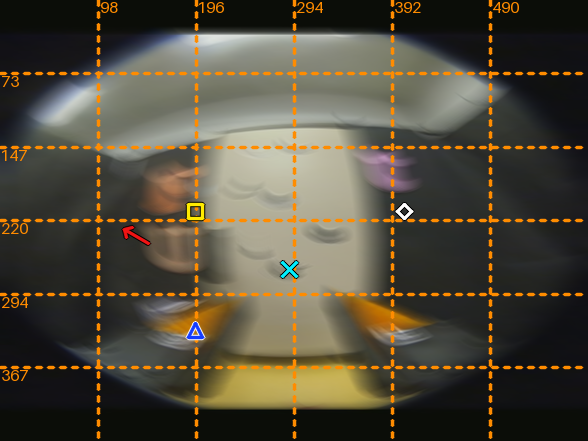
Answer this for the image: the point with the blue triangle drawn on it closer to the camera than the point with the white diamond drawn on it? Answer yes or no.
Yes.

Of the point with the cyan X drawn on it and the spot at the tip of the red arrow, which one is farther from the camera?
spot at the tip of the red arrow

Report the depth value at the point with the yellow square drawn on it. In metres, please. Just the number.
0.964

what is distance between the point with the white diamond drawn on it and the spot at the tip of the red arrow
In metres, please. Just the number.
1.673

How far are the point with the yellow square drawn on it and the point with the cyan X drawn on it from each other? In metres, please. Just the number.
0.751

